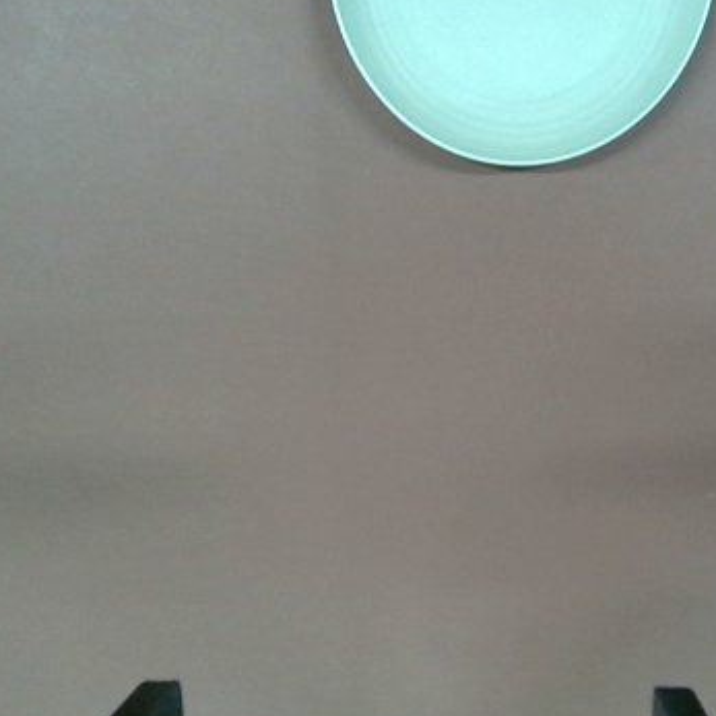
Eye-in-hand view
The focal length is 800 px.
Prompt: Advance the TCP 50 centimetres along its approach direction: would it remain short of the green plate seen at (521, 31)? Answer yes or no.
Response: no

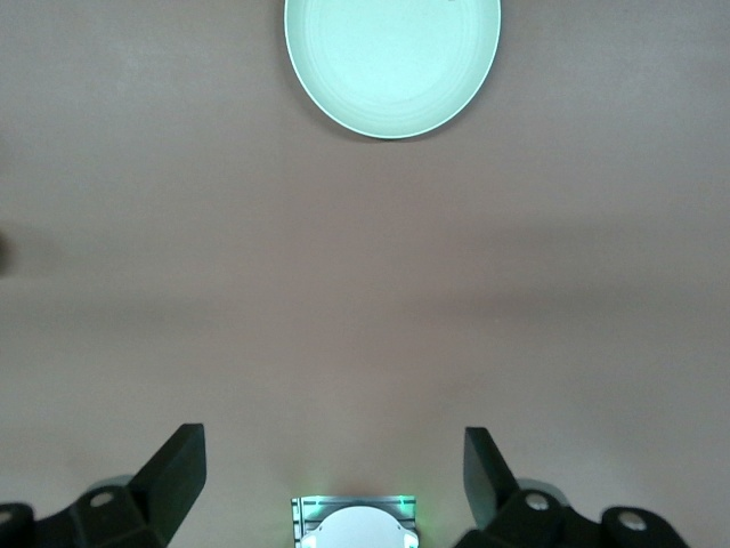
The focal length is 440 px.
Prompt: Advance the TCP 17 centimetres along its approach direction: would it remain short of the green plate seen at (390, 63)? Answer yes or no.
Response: yes

